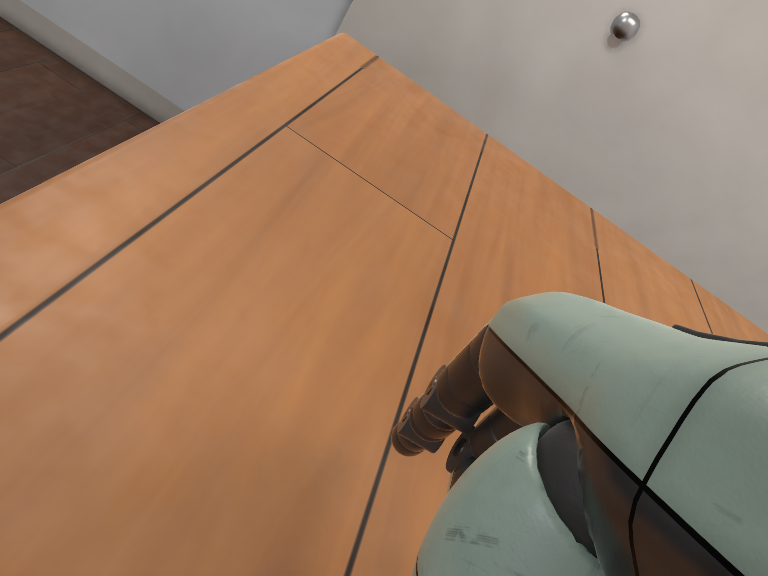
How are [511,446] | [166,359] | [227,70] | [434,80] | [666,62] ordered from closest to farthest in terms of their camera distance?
[511,446]
[166,359]
[666,62]
[434,80]
[227,70]

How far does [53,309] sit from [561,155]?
1296mm

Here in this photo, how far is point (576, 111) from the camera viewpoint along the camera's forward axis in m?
1.29

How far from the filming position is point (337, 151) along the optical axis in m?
0.43

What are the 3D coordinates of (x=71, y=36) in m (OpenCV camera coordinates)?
(-0.833, -0.670, 1.519)

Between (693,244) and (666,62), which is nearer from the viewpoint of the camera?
(666,62)

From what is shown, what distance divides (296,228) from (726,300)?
1432 mm

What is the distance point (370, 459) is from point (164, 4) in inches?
59.01

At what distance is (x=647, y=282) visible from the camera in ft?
1.94

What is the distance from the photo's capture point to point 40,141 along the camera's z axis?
130.4cm

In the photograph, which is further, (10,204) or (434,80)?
(434,80)

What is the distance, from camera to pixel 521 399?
108mm

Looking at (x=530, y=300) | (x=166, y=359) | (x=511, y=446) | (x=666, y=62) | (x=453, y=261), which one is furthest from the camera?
(x=666, y=62)

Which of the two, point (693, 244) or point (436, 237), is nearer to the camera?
point (436, 237)

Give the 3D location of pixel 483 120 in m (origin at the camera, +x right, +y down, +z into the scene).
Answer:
(0.236, -0.397, 1.351)

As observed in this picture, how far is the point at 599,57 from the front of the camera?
1222mm

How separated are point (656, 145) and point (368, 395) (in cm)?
124.4

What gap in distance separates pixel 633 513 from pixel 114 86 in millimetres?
1783

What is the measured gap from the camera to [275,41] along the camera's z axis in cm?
139.3

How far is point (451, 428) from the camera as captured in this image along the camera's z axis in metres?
0.18

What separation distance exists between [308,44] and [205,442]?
1336 millimetres

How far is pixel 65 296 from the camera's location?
226mm

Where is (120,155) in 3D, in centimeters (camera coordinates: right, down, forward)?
(-13.8, -6.9, 29.9)
